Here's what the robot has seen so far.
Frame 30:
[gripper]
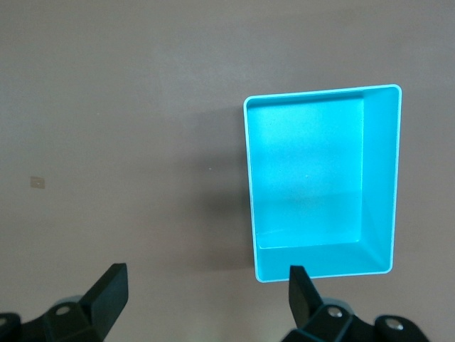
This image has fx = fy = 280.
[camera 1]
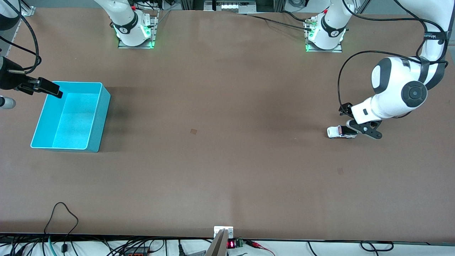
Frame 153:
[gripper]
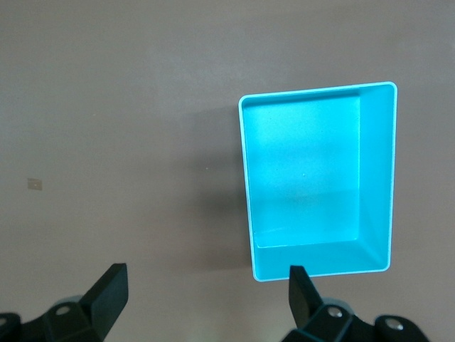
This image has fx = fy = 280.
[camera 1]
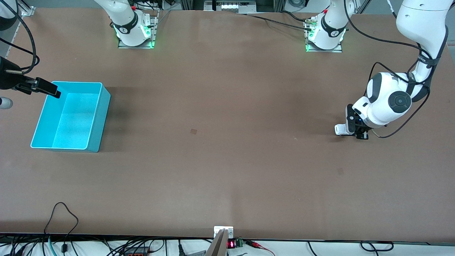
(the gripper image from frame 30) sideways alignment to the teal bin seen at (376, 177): Right: 11.0 in
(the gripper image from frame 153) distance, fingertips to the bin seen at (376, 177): 16.5 in
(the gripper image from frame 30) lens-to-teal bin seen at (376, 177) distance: 19.3 in
